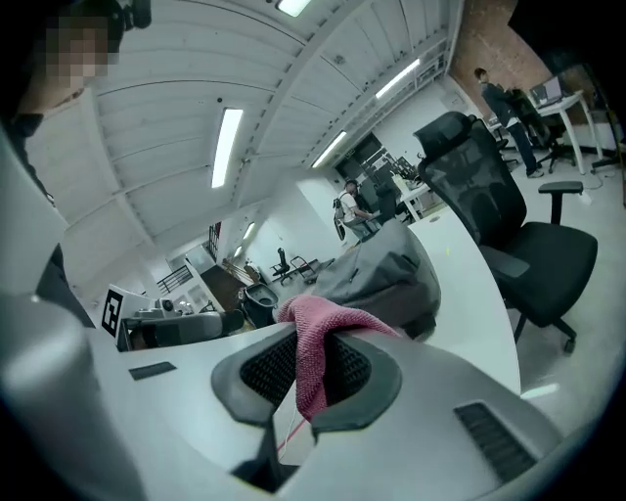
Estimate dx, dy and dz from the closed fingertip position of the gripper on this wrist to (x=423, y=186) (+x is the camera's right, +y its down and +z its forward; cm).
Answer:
(133.8, -76.8, 130.9)

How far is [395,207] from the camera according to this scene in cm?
196.9

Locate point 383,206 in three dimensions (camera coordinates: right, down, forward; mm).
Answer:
(1201, -653, 2194)

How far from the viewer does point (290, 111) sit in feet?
6.566

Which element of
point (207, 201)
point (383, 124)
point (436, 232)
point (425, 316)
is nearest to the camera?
point (425, 316)

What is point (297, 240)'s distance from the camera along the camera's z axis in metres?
4.678

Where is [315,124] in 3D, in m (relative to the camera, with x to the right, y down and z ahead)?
(0.144, -2.716, 2.739)

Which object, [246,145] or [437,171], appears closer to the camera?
[437,171]

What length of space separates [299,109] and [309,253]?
145.74 inches

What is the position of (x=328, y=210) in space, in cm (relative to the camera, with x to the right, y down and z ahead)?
(53.1, -101.9, 402.9)

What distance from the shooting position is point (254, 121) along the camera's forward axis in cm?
180.8

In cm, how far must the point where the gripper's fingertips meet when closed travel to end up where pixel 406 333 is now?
29.6

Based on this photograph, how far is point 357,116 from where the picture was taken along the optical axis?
3207 mm

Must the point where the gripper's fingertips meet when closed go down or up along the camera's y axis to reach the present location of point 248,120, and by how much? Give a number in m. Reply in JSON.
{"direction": "up", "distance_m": 1.938}

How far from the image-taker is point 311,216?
392.4 centimetres

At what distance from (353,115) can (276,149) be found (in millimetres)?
1990

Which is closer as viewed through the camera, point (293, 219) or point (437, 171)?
point (437, 171)

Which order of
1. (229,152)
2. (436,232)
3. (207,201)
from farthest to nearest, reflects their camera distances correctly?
(207,201)
(229,152)
(436,232)

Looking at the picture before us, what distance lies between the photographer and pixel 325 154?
3.357 m

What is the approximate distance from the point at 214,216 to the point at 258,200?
1.393m

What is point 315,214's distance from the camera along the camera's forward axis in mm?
3826

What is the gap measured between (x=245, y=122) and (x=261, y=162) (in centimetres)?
117.5

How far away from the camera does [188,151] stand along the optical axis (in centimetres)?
146.7

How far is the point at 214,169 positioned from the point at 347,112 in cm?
324.0

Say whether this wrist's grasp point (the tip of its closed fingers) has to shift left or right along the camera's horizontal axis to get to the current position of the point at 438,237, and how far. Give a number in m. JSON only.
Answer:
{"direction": "right", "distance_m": 0.495}

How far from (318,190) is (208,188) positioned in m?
2.847

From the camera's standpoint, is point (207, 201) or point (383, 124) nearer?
point (207, 201)
